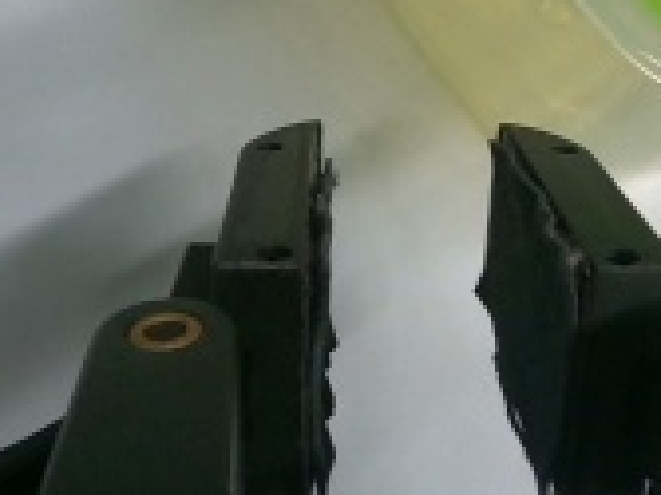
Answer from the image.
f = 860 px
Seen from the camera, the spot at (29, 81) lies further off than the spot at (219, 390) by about 68 millimeters.
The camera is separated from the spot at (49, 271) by 128 millimeters.
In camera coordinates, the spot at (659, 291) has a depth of 77 millimeters.
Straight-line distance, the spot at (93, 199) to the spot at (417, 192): 55 millimeters.
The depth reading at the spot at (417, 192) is 151 millimeters.
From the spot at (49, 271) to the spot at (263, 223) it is 55 millimeters.
